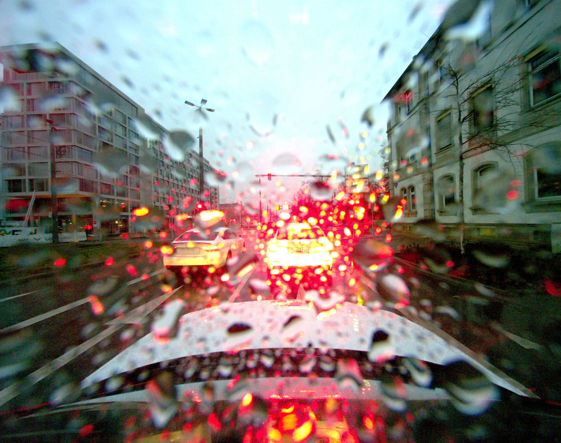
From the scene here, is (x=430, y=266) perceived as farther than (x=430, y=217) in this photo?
No

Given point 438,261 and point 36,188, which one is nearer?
point 438,261

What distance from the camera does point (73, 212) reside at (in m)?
44.6

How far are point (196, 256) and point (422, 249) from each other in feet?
23.4

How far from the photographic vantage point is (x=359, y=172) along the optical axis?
660 inches

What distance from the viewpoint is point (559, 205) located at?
744 cm

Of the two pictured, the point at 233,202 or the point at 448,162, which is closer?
the point at 448,162

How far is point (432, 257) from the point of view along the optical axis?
21.4 feet

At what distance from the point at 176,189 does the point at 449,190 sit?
254ft

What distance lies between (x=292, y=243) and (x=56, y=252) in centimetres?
1704

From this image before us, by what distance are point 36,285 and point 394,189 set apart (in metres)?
21.3

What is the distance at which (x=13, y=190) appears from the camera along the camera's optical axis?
40623 millimetres

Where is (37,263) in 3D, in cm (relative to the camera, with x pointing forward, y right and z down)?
(903, -1065, 184)

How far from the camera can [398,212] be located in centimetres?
1804

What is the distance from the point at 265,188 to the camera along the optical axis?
2729 inches

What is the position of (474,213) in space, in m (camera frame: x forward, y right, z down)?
(10.79, 9.79, -0.34)

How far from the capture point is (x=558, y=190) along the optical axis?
761cm

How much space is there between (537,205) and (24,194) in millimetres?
68346

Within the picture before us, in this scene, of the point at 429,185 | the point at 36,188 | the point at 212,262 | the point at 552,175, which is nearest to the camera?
the point at 212,262

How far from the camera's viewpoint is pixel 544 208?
788 cm

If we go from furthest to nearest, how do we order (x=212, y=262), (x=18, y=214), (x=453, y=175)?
(x=18, y=214)
(x=453, y=175)
(x=212, y=262)

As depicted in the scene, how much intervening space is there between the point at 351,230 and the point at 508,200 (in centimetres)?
912

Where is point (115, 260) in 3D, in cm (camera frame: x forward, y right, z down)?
(867, -700, 165)
